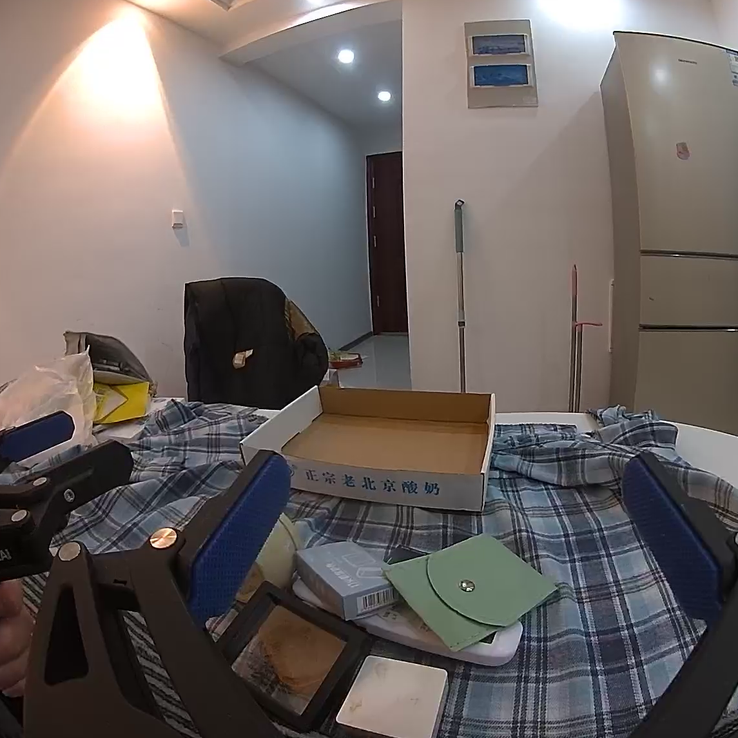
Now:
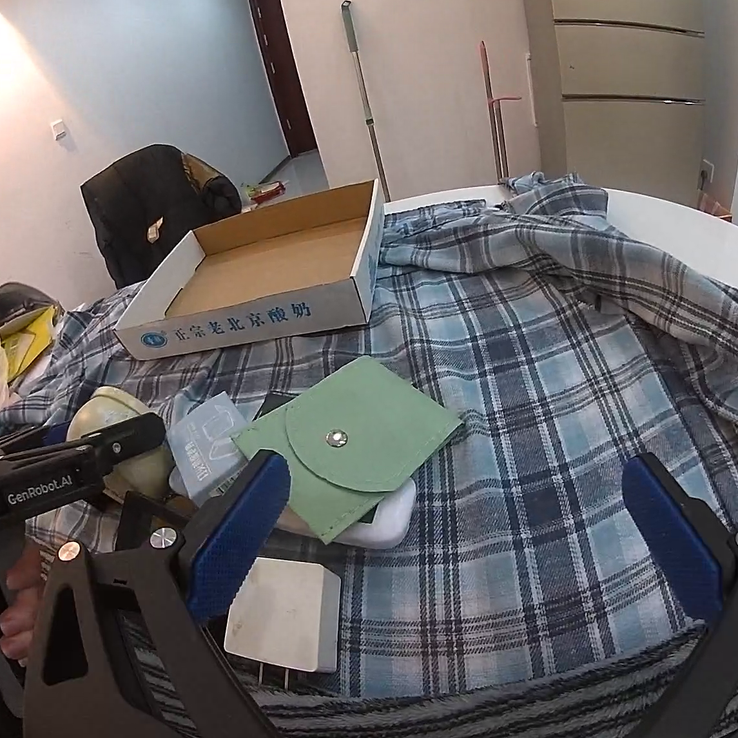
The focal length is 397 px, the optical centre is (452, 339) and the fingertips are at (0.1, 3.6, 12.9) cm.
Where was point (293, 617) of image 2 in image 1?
[415, 703]
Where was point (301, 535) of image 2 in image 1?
[417, 649]
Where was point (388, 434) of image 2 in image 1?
[505, 588]
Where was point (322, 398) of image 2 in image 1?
[456, 557]
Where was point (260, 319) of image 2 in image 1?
[393, 486]
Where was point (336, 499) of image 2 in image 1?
[464, 625]
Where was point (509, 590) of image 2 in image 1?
[585, 701]
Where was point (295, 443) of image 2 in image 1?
[435, 584]
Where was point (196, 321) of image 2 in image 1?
[331, 470]
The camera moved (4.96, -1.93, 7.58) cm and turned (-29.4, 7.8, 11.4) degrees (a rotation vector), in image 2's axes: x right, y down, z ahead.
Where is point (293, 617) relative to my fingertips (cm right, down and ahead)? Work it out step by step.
In image 1: (415, 703)
Lens distortion: too large to triangulate
Estimated depth ≈ 12.0 cm
Right of the camera ≈ -6.3 cm
Down from the camera ≈ 11.0 cm
Offset = (right, down, depth) - fingertips = (-6.3, 11.0, 12.0) - (0.1, 3.6, 12.9) = (-6.4, 7.4, -0.9) cm
Between the fingers? no
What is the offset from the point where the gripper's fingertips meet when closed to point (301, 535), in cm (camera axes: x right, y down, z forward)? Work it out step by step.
In image 1: (417, 649)
Lens distortion: too large to triangulate
Estimated depth ≈ 16.9 cm
Right of the camera ≈ -7.5 cm
Down from the camera ≈ 9.7 cm
Offset = (right, down, depth) - fingertips = (-7.5, 9.7, 16.9) - (0.1, 3.6, 12.9) = (-7.6, 6.1, 4.0) cm
Between the fingers? no
